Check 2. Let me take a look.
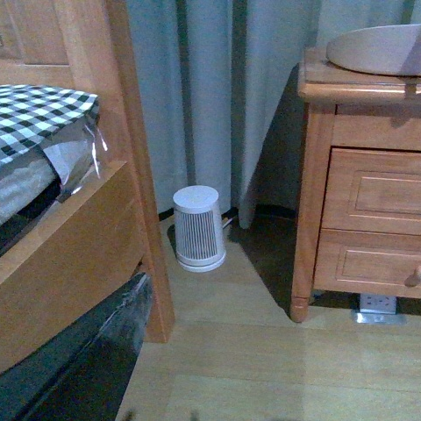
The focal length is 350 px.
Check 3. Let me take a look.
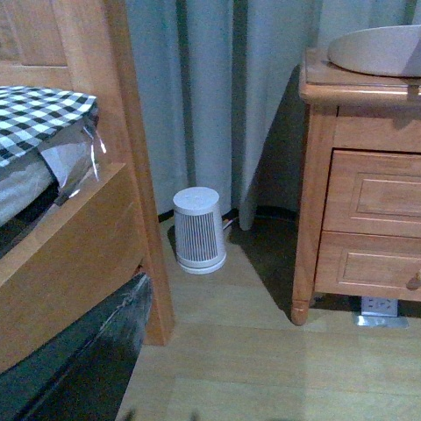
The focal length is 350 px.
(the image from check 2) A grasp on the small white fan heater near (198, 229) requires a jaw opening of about 4.7 inches.
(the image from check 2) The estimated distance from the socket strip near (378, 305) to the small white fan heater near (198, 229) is 17.7 inches.
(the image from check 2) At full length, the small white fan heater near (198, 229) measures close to 8.8 inches.
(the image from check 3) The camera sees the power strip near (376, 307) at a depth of 31.4 inches.
